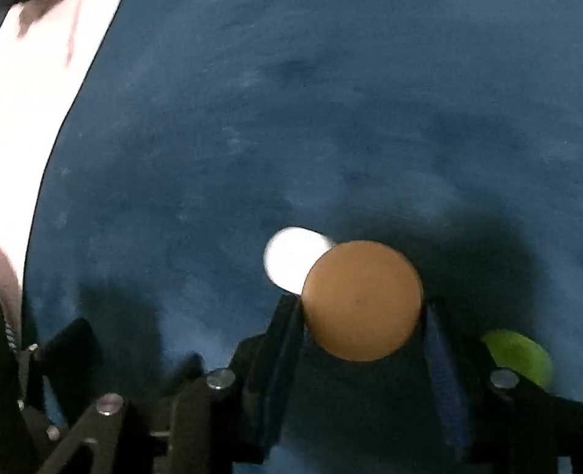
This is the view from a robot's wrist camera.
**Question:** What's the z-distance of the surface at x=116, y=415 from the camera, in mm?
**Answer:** 71

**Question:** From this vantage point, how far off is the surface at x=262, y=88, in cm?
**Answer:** 24.8

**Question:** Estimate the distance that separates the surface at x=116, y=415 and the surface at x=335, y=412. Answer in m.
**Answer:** 0.137

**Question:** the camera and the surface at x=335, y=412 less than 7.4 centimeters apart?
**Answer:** nope

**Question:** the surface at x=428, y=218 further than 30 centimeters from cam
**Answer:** nope

